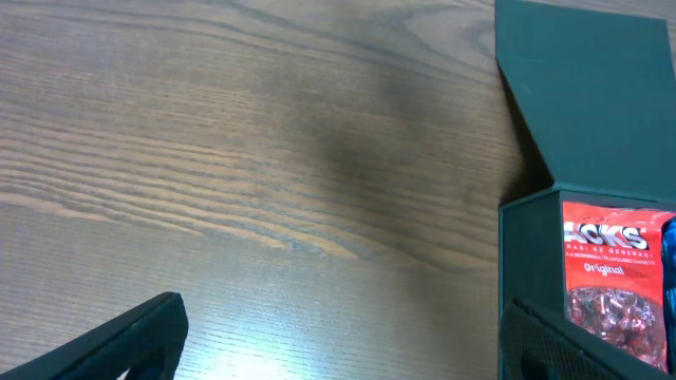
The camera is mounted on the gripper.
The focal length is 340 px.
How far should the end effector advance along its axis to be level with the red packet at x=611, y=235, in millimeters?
Around 176 mm
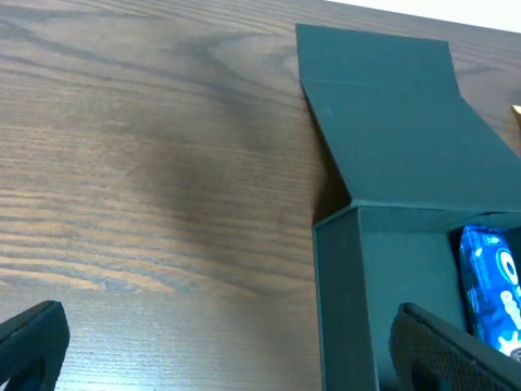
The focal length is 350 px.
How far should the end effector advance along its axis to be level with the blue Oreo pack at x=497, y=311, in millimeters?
Around 157 mm
